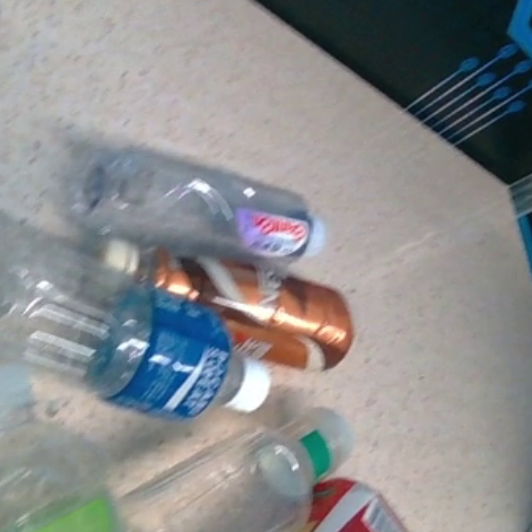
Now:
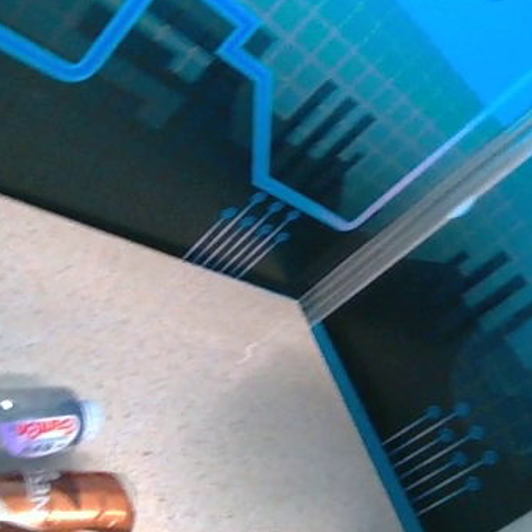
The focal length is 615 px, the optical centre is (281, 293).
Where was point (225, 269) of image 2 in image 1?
[444, 132]
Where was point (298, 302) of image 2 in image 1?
[509, 188]
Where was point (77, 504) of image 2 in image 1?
[303, 311]
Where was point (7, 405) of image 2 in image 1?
[249, 192]
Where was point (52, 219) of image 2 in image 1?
[289, 32]
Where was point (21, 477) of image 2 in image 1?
[253, 268]
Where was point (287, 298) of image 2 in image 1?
[498, 180]
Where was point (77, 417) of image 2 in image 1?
[307, 226]
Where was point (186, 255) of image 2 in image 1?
[410, 106]
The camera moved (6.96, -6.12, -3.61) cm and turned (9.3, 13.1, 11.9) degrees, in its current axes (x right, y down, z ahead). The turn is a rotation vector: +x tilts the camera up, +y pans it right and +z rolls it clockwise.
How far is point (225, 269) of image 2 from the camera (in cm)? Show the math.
In image 1: (444, 132)
Lens distortion: small
With the camera's turn undone = (444, 132) rotated by (-9.3, -13.1, -11.9) degrees = (274, 224)
Disparity in x = 274 - 225 = 49 px
Pixels from centre = 274 - 281 = -7 px
Depth = (focal length * move right - pixels from centre * move ahead) / disparity = (615 * 6.96 - (-7) * (-3.61)) / 49 = (4280.4 - 25.27) / 49 = 4255.13 / 49 = 86.8 cm
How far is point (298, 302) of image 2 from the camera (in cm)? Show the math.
In image 1: (509, 188)
Lens distortion: small
With the camera's turn undone = (509, 188) rotated by (-9.3, -13.1, -11.9) degrees = (343, 264)
Disparity in x = 343 - 298 = 45 px
Pixels from centre = 343 - 281 = 62 px
Depth = (focal length * move right - pixels from centre * move ahead) / disparity = (615 * 6.96 - 62 * (-3.61)) / 45 = (4280.4 - (-223.82)) / 45 = 4504.22 / 45 = 100.1 cm
